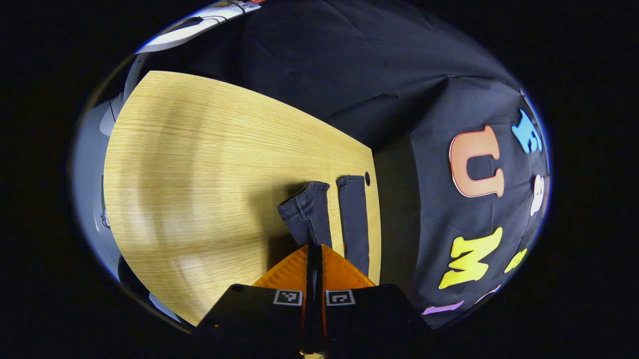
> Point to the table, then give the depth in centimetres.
<199, 164>, 12.2 cm
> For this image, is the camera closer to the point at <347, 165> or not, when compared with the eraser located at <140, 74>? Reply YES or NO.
no eraser visible
